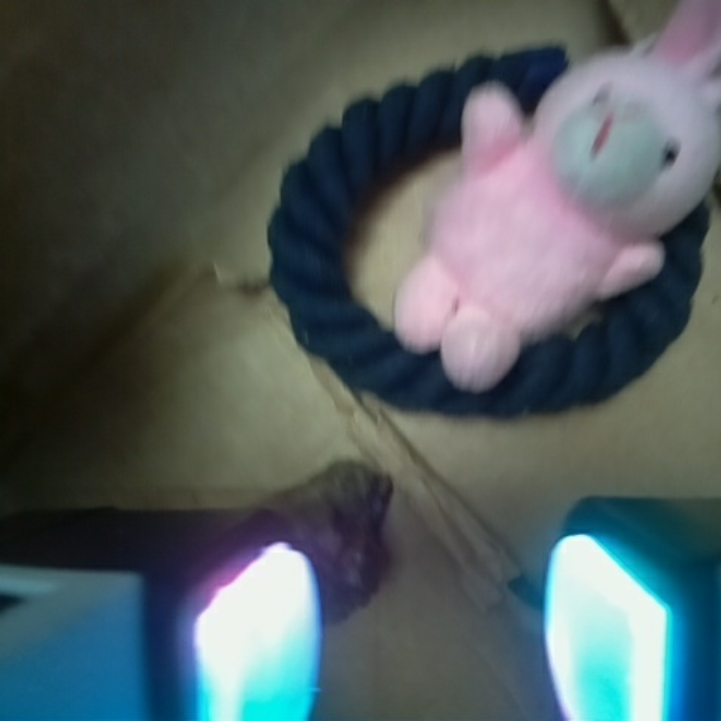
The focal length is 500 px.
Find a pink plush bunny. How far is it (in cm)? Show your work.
Position in the image: (549, 224)
Edge pixels: (463, 141), (678, 220)
Size in pixels = √((678 - 463)² + (220 - 141)²) = 229 px
Physical size ≈ 4.5 cm
Depth = focal length × physical size / size in pixels = 500 × 4.5 / 229 = 9.8 cm
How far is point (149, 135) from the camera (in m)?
0.114
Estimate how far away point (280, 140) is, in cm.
12.8
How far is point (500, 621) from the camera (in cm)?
11.6
